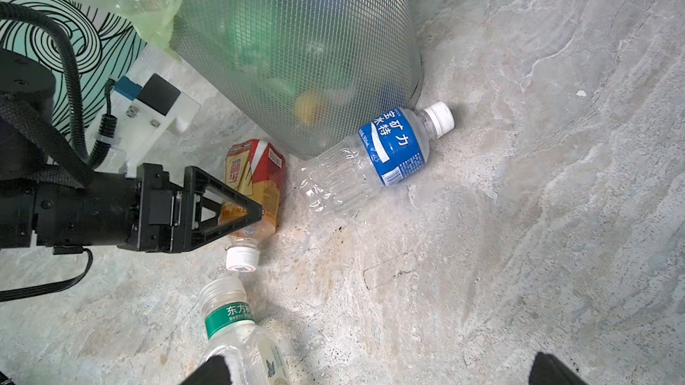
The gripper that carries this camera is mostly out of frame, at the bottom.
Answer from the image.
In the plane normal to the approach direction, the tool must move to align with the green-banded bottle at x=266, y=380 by 8.5 cm left and 15.0 cm down.
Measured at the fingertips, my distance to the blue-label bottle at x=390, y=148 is 22.1 cm.
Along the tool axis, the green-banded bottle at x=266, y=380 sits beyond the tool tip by 10.0 cm.
